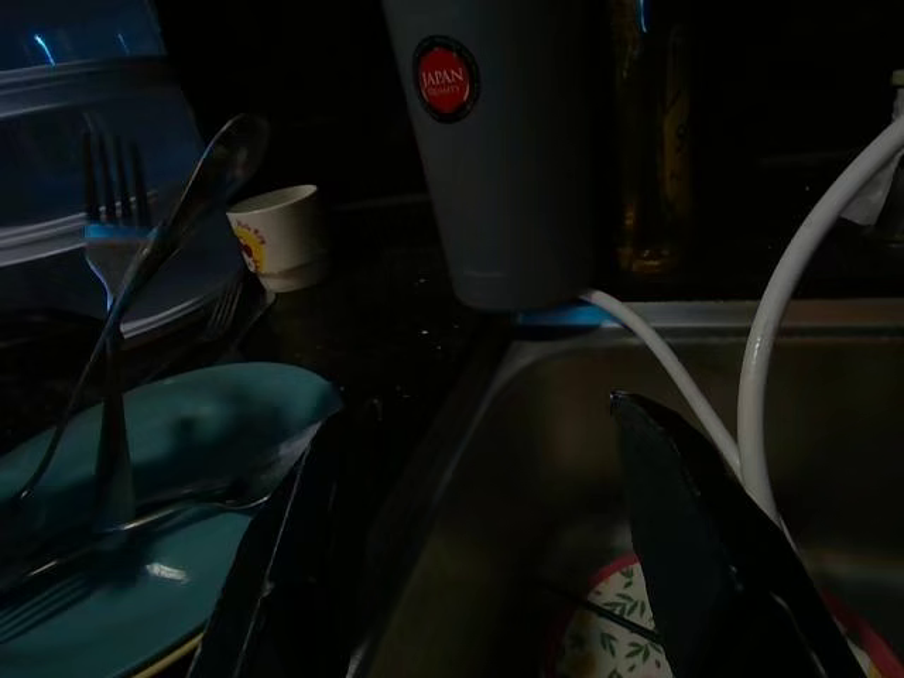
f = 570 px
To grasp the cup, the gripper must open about 75 millimeters.
